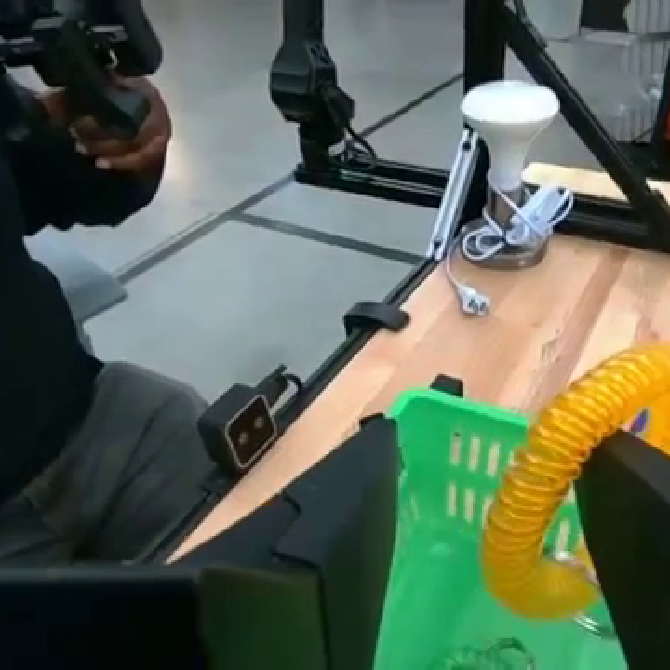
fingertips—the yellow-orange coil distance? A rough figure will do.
0.03 metres
